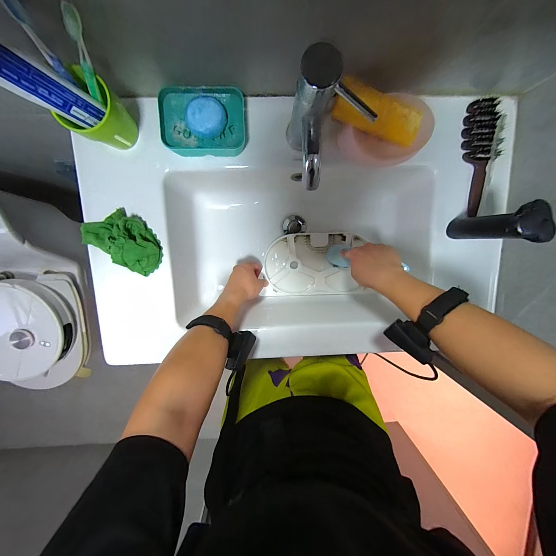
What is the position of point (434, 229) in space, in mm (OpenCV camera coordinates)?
(308, -95, 466)

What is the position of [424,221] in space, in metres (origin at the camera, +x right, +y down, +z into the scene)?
(0.296, -0.114, 0.480)

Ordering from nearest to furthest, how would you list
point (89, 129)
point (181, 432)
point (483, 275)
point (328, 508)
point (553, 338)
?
point (328, 508) → point (181, 432) → point (89, 129) → point (553, 338) → point (483, 275)

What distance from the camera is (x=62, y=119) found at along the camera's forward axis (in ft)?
1.070

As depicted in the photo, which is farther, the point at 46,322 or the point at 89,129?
the point at 46,322

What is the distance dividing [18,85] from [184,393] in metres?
0.414

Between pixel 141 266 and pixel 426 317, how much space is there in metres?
0.473

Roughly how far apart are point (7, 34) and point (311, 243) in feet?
1.741

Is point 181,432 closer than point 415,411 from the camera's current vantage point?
Yes

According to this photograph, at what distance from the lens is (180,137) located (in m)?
0.397

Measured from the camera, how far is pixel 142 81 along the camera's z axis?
1.221 feet

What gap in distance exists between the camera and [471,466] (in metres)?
1.120

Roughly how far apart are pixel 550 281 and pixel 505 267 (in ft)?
0.250

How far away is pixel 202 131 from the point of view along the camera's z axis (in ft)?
1.256

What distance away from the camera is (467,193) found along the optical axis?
1.477 feet

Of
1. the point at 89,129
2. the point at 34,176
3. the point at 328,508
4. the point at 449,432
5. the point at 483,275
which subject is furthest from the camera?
the point at 449,432

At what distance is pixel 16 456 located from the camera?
3.775ft

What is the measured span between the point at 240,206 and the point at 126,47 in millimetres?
322

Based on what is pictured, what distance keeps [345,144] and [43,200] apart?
119.9 centimetres

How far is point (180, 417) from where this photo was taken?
10.63 inches

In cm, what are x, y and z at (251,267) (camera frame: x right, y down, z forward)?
(-5.9, -2.3, 53.0)

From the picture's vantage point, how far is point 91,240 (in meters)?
0.430

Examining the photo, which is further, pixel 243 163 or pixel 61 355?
pixel 61 355
